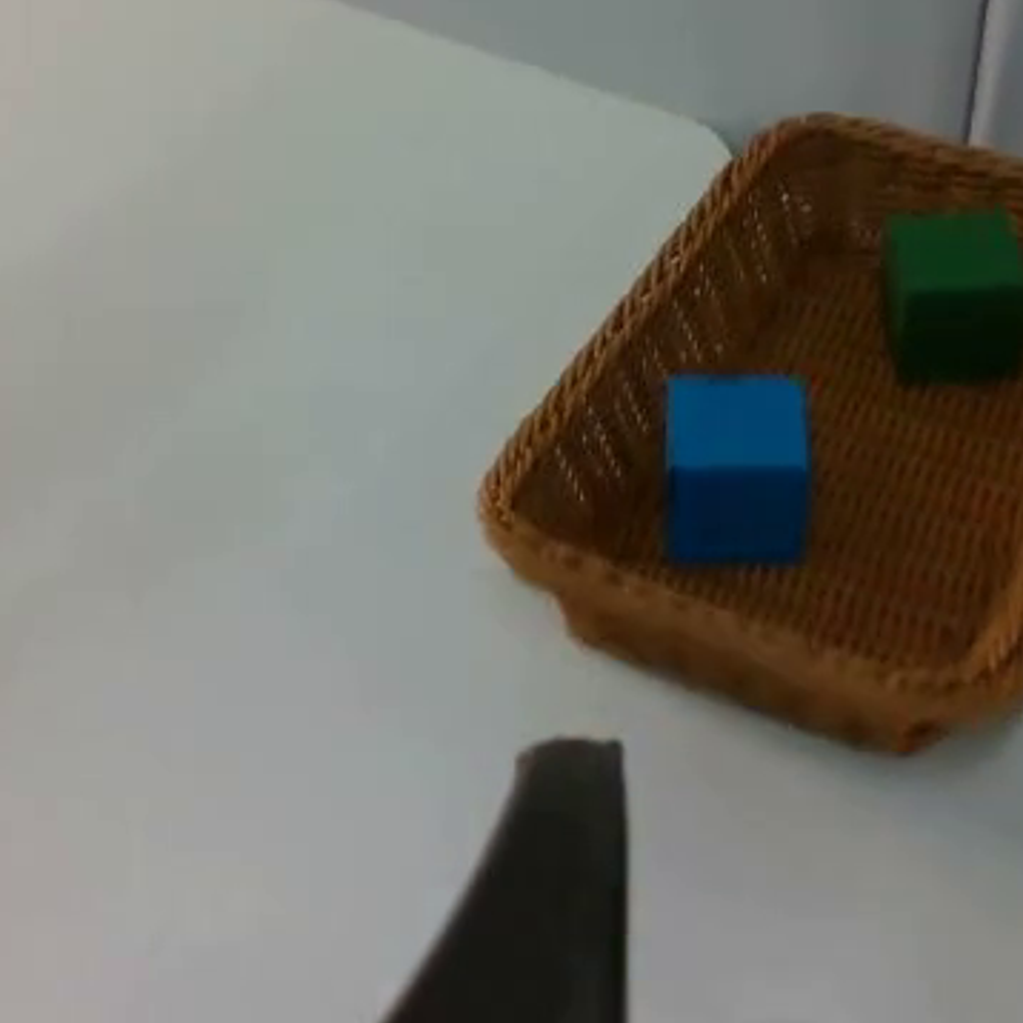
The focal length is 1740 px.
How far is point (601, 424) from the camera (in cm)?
65.1
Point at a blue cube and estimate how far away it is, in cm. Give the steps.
Position in the image: (741, 490)
Edges: (738, 378), (738, 561)
Span in the image = 561 - 378 = 183 px
True span ≈ 6.7 cm
Distance from the camera = focal length * true span / span in the image = 1740 * 6.7 / 183 = 63.7 cm
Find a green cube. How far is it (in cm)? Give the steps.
Position in the image: (955, 275)
Edges: (957, 212), (957, 381)
Span in the image = 381 - 212 = 169 px
True span ≈ 6.8 cm
Distance from the camera = focal length * true span / span in the image = 1740 * 6.8 / 169 = 70.0 cm
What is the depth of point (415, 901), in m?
0.557
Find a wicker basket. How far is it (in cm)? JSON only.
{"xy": [964, 498], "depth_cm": 66.1}
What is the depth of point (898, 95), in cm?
79.5
